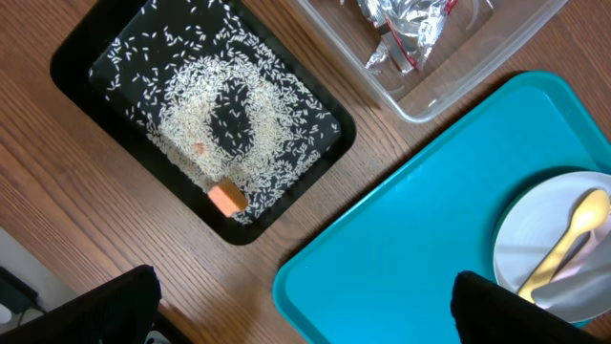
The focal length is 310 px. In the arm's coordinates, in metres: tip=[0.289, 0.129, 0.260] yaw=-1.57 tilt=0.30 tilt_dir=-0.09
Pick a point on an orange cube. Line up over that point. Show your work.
Orange cube: at (225, 195)
Going straight down, the gripper lands at: (299, 166)
Offset right in the picture ≈ -0.075 m
Offset up in the picture ≈ -0.026 m
Picture right, in the arm's axes = (cos(yaw), sin(yaw)) = (cos(-1.57), sin(-1.57)) = (0.001, -1.000)
Picture up, in the arm's axes = (-sin(yaw), cos(yaw)) = (1.000, 0.001)
Move = offset right · picture right + offset up · picture up = -0.075 · (0.001, -1.000) + (-0.026) · (1.000, 0.001) = (-0.026, 0.075) m
Target = tip + move = (0.289, 0.129) + (-0.026, 0.075) = (0.263, 0.204) m
Distance to move = √((-0.026)² + 0.075²) = 0.079 m
Lined up to begin with (within 0.02 m)? 0.079 ≥ 0.02, so no
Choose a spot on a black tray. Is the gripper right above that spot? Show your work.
Black tray: at (94, 33)
Going straight down, the gripper lands at: (299, 166)
Offset right in the picture ≈ -0.207 m
Offset up in the picture ≈ 0.135 m
Picture right, in the arm's axes = (cos(yaw), sin(yaw)) = (cos(-1.57), sin(-1.57)) = (0.001, -1.000)
Picture up, in the arm's axes = (-sin(yaw), cos(yaw)) = (1.000, 0.001)
Move = offset right · picture right + offset up · picture up = -0.207 · (0.001, -1.000) + 0.135 · (1.000, 0.001) = (0.135, 0.207) m
Target = tip + move = (0.289, 0.129) + (0.135, 0.207) = (0.424, 0.336) m
Distance to move = √(0.135² + 0.207²) = 0.247 m
Lined up (within 0.02 m)? 0.247 ≥ 0.02, so no
